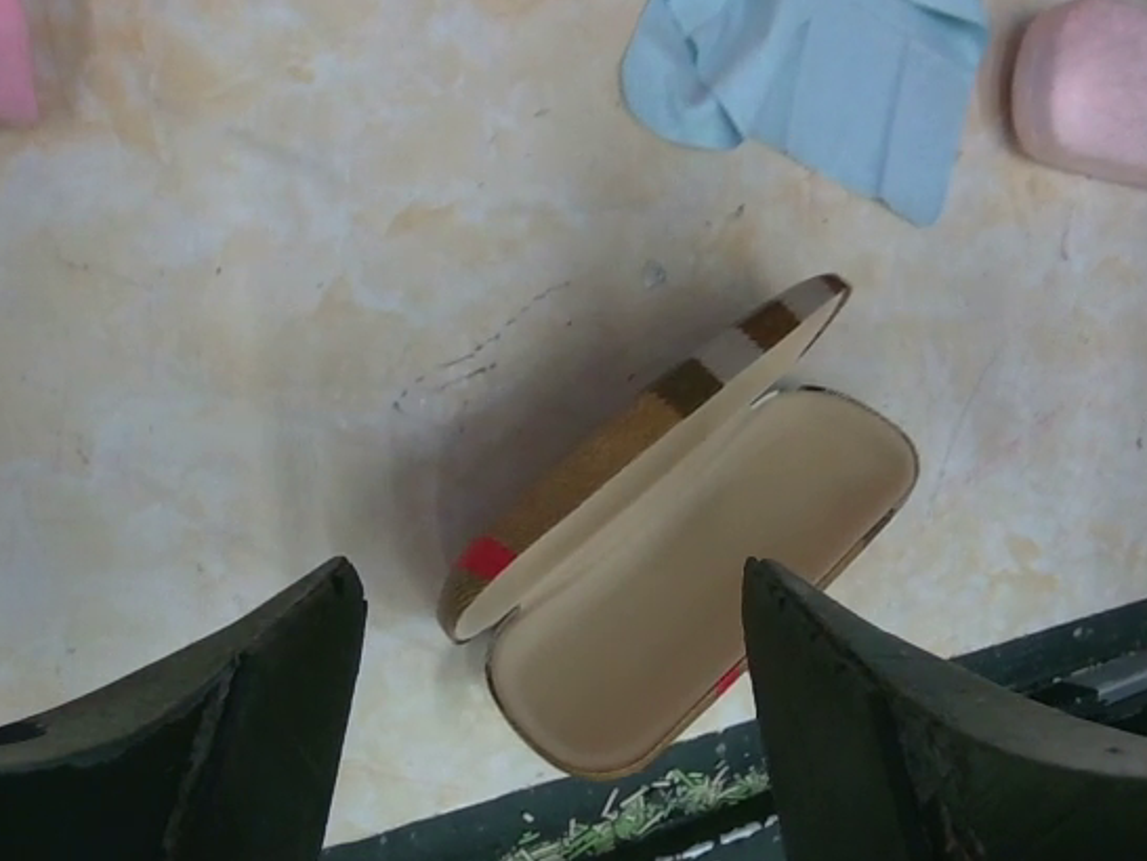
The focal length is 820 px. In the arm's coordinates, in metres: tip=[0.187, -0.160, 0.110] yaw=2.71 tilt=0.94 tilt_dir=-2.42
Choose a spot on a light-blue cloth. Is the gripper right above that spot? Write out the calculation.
Light-blue cloth: at (843, 70)
Where the gripper would land: (393, 530)
Gap right in the picture ≈ 0.170 m
Gap up in the picture ≈ 0.162 m
Picture right, in the arm's axes = (cos(yaw), sin(yaw)) = (cos(2.71), sin(2.71)) = (-0.908, 0.418)
Picture up, in the arm's axes = (-sin(yaw), cos(yaw)) = (-0.418, -0.908)
Move = gap right · picture right + gap up · picture up = 0.170 · (-0.908, 0.418) + 0.162 · (-0.418, -0.908) = (-0.222, -0.076) m
New position = tip + move = (0.187, -0.160) + (-0.222, -0.076) = (-0.035, -0.236) m
Distance to move = √((-0.222)² + (-0.076)²) = 0.235 m
Lined up (within 0.02 m)? 0.235 ≥ 0.02, so no
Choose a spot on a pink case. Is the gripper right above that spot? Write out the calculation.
Pink case: at (1110, 74)
Where the gripper would land: (393, 530)
Gap right in the picture ≈ 0.281 m
Gap up in the picture ≈ 0.169 m
Picture right, in the arm's axes = (cos(yaw), sin(yaw)) = (cos(2.71), sin(2.71)) = (-0.908, 0.418)
Picture up, in the arm's axes = (-sin(yaw), cos(yaw)) = (-0.418, -0.908)
Move = gap right · picture right + gap up · picture up = 0.281 · (-0.908, 0.418) + 0.169 · (-0.418, -0.908) = (-0.326, -0.036) m
New position = tip + move = (0.187, -0.160) + (-0.326, -0.036) = (-0.139, -0.196) m
Distance to move = √((-0.326)² + (-0.036)²) = 0.328 m
Lined up (within 0.02 m)? 0.328 ≥ 0.02, so no
